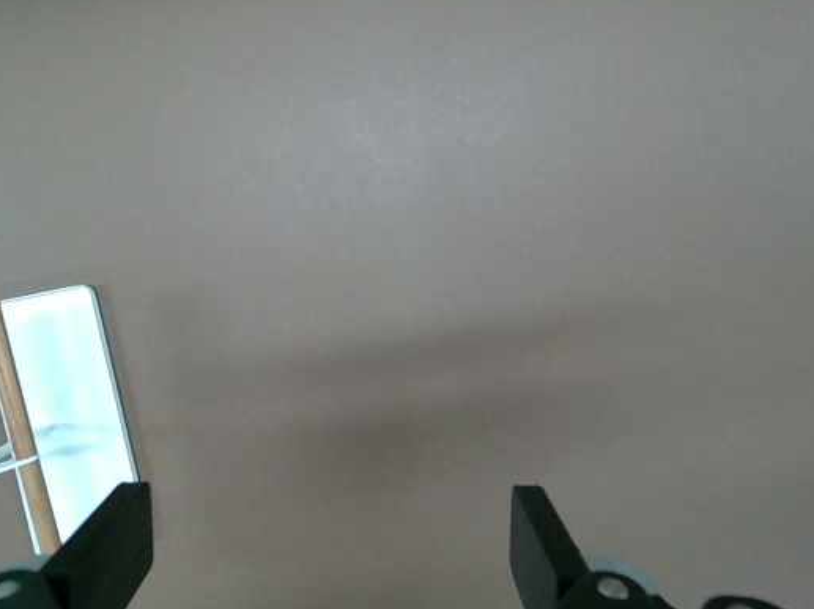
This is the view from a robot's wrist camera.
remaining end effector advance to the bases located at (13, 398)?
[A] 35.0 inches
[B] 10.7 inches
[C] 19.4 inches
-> [B]
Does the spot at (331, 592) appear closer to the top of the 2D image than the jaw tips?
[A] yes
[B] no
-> [B]
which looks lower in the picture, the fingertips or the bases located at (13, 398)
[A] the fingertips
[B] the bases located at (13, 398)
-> [A]
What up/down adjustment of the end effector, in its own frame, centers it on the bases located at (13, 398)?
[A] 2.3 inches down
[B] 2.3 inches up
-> [A]
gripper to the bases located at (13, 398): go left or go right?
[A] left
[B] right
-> [A]
